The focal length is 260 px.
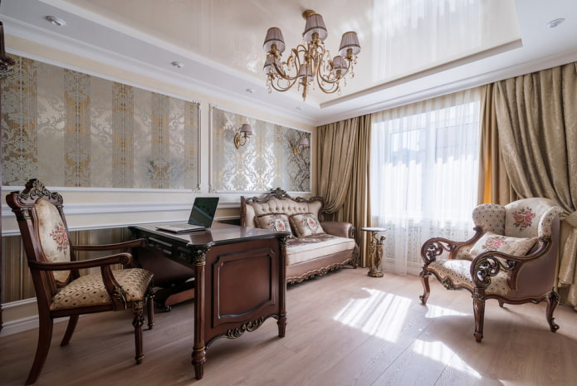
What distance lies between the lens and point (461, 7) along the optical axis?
209 cm

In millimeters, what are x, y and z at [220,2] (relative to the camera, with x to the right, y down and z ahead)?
(-547, -1528, 2059)

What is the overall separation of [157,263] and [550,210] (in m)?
3.48

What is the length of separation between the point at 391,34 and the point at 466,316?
2.75 m

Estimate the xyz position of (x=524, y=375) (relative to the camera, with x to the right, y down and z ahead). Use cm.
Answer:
(147, 114, 159)

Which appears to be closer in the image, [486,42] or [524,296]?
[524,296]

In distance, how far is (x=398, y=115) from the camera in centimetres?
388

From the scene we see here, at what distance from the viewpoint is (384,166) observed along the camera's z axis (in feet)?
13.2

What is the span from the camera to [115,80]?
2615 millimetres

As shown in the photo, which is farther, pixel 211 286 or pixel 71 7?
pixel 71 7

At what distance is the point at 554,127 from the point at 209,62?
3.68 metres

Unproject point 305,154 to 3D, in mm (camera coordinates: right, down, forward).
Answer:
(304, -699, 4688)

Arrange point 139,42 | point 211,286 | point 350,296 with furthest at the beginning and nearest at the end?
point 350,296, point 139,42, point 211,286

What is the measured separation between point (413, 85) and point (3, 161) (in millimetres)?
4267

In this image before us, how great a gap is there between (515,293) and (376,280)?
1.62m

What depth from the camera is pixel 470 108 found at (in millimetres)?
3250

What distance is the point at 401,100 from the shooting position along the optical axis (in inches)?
147

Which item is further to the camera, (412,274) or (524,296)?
(412,274)

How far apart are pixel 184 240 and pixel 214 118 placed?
217 cm

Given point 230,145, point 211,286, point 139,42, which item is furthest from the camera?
point 230,145

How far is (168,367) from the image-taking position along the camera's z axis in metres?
1.67

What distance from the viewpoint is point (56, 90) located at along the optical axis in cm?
232

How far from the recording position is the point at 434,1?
6.70 ft
